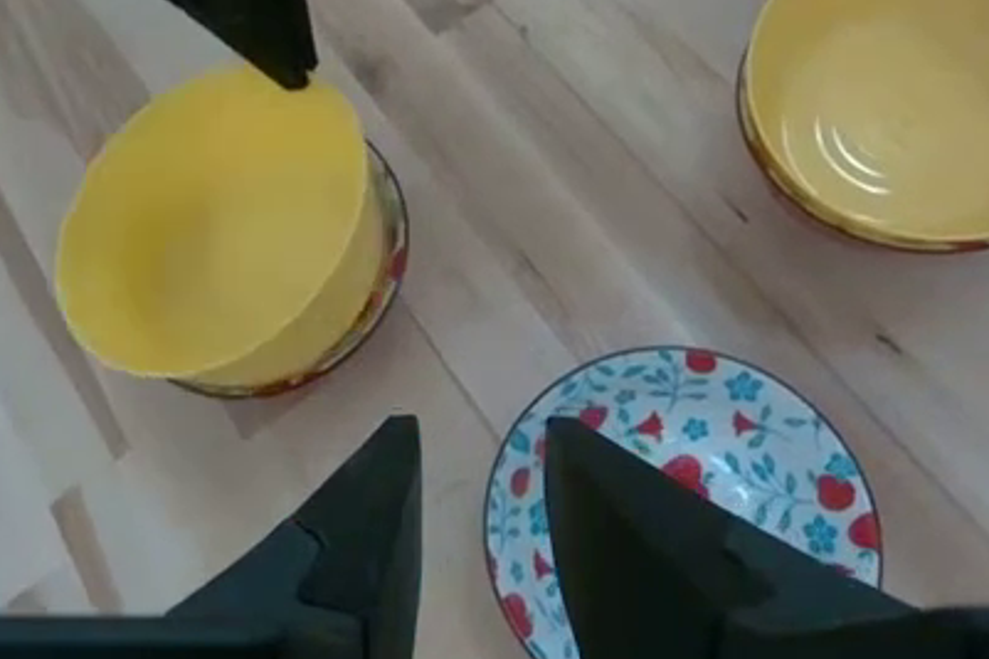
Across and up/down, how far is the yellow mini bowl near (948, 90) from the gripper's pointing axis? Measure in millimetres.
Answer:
In the gripper's own frame, pointing the fingers straight at the yellow mini bowl near (948, 90) calls for a shift of 197 mm right and 26 mm up.
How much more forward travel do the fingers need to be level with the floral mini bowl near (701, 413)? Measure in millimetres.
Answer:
It's 158 mm.
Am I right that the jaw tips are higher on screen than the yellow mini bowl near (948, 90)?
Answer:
No.
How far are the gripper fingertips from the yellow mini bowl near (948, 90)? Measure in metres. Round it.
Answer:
I'd put it at 0.29 m.
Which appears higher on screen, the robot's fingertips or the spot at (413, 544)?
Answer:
In the 2D image, the robot's fingertips appear higher than the spot at (413, 544).
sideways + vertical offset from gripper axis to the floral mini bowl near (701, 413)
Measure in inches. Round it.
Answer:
To center the floral mini bowl near (701, 413) on the tool axis, the gripper moves 4 in right and 3 in down.
